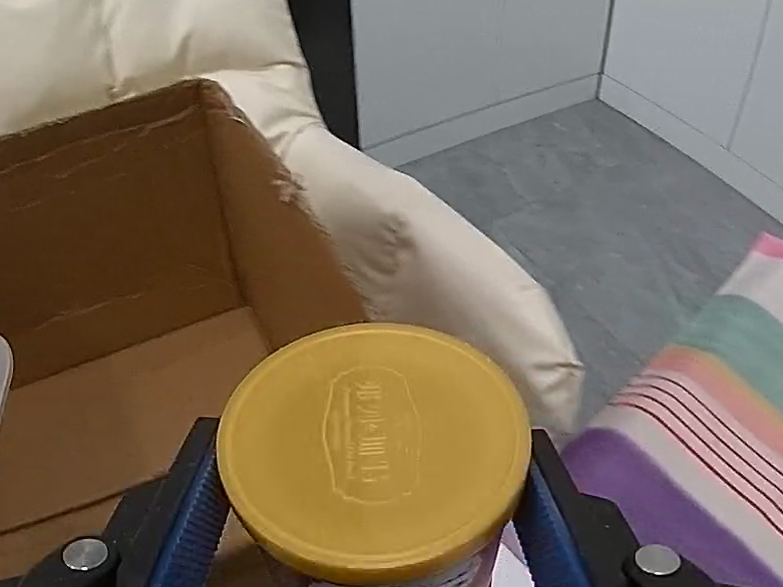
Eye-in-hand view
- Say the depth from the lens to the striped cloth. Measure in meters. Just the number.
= 0.362
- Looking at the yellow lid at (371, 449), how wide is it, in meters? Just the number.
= 0.053
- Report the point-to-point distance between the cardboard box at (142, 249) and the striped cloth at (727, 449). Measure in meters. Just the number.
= 0.450
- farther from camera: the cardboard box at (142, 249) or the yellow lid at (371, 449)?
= cardboard box
